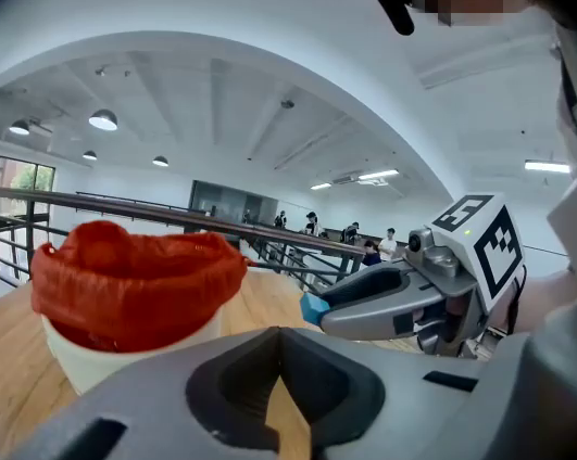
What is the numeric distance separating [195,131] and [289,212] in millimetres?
4330

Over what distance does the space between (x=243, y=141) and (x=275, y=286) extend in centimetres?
571.8

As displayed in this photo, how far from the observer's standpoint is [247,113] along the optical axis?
12.163ft

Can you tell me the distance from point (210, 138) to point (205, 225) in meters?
5.565

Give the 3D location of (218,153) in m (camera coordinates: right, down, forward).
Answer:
(-2.559, -2.934, 5.677)

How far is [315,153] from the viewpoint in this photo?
15.474 feet

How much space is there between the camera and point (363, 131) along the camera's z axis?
3148 mm

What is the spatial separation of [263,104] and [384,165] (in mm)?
3434

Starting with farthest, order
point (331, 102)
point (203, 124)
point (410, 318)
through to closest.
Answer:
point (203, 124)
point (331, 102)
point (410, 318)

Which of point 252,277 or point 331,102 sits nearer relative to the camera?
point 252,277

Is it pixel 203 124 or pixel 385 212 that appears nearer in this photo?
pixel 203 124

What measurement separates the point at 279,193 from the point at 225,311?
6.282m

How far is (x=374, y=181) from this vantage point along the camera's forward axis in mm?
4287

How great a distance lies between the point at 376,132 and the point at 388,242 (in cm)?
353.9

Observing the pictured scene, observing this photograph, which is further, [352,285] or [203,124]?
[203,124]

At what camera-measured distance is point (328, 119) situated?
129.22 inches

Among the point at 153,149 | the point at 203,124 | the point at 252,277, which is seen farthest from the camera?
the point at 153,149

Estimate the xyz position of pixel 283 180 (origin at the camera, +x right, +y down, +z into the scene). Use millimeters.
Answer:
(-203, -1969, 6470)

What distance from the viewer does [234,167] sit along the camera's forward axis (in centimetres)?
596.2

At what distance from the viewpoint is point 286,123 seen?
3.755 metres

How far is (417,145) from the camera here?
152.4cm

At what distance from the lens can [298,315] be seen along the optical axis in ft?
1.694

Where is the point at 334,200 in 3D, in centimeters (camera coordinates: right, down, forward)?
(196.1, -130.1, 701.4)
